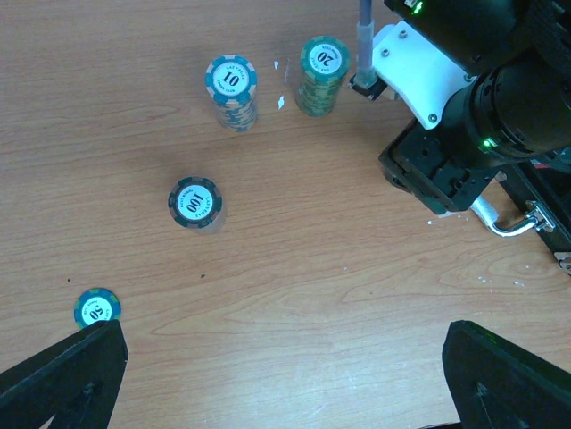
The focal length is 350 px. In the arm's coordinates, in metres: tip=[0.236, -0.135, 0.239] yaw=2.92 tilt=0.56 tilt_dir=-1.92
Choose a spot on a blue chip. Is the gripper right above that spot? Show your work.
Blue chip: at (98, 304)
Going straight down, the gripper lands at: (265, 284)
Offset right in the picture ≈ -0.148 m
Offset up in the picture ≈ -0.018 m
Picture right, in the arm's axes = (cos(yaw), sin(yaw)) = (cos(2.92), sin(2.92)) = (-0.976, 0.220)
Picture up, in the arm's axes = (-sin(yaw), cos(yaw)) = (-0.220, -0.976)
Move = offset right × picture right + offset up × picture up = -0.148 × (-0.976, 0.220) + (-0.018) × (-0.220, -0.976) = (0.148, -0.015) m
Goal = tip + move = (0.236, -0.135) + (0.148, -0.015) = (0.384, -0.150) m
Distance to move = √(0.148² + (-0.015)²) = 0.149 m
Lined up (within 0.02 m)? 0.149 ≥ 0.02, so no
